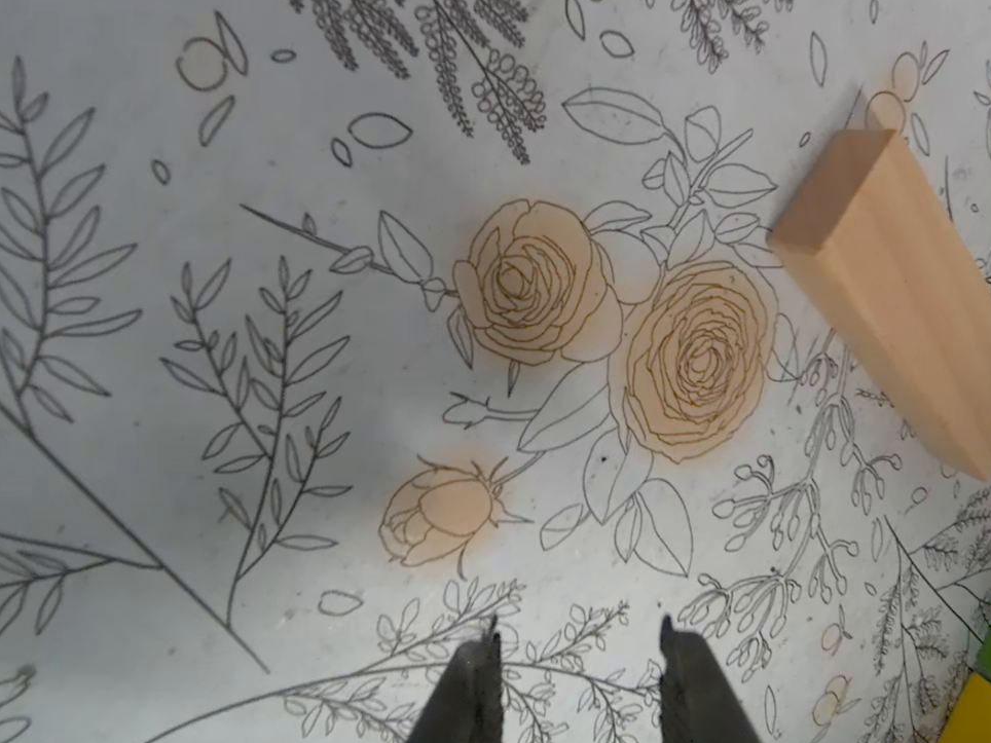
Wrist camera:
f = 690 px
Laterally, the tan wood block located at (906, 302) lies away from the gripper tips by 7.1 cm to the right.
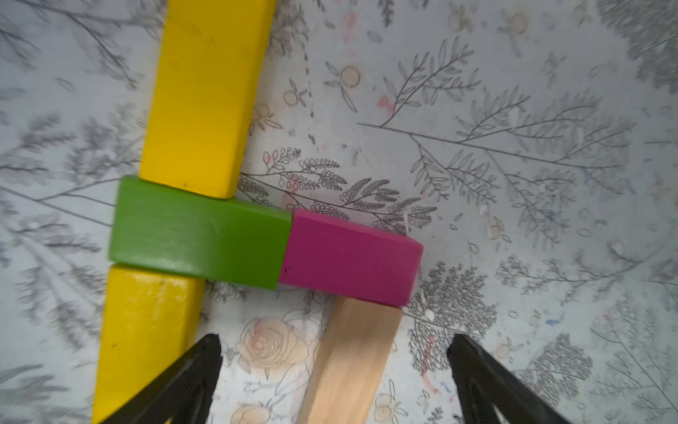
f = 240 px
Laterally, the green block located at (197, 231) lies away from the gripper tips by 5.2 cm to the left.
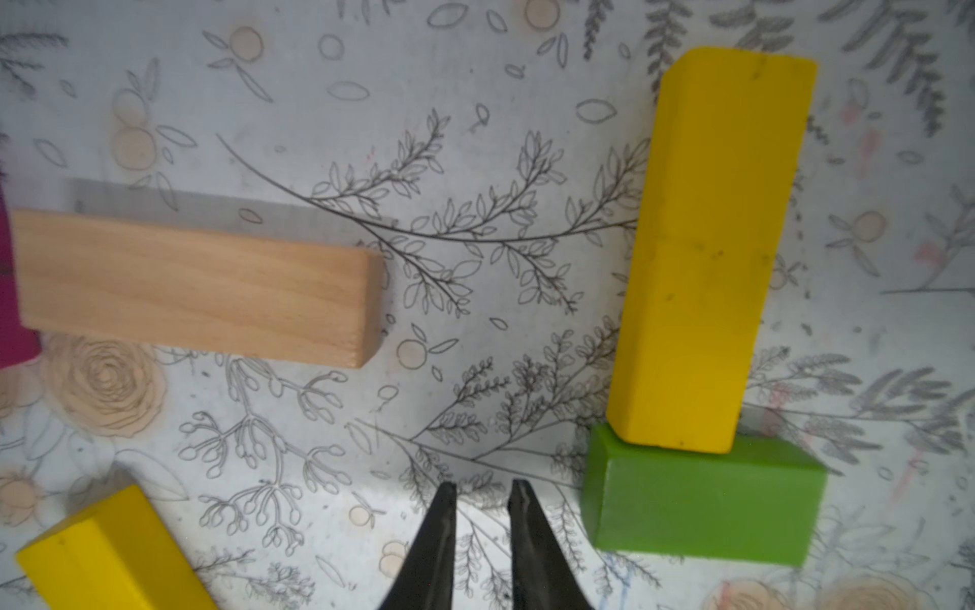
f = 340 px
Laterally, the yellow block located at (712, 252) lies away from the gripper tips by 5.5 cm to the right.
